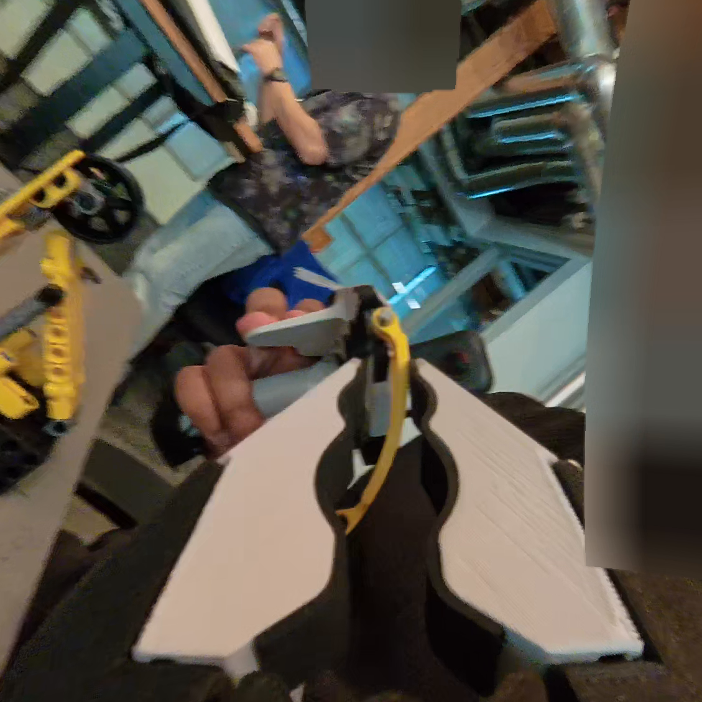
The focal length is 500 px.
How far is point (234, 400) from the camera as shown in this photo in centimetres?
25.1

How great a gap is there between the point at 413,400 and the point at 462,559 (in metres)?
0.062

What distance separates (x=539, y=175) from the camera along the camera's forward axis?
11.412ft

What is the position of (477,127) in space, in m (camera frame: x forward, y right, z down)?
(4.040, 1.006, -1.685)

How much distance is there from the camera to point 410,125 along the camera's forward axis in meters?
2.870

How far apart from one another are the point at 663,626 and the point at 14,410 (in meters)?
0.216

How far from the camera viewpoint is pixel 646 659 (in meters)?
0.056

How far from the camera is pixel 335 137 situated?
66.68 inches

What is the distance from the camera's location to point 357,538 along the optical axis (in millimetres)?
283

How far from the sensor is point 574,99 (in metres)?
2.484

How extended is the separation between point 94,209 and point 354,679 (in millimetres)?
217

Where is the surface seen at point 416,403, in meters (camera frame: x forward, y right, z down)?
(0.130, 0.018, 0.014)

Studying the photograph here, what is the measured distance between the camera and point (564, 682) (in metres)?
0.056

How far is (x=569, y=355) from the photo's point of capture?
3268mm

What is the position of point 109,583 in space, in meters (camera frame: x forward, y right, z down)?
(0.071, -0.034, 0.034)
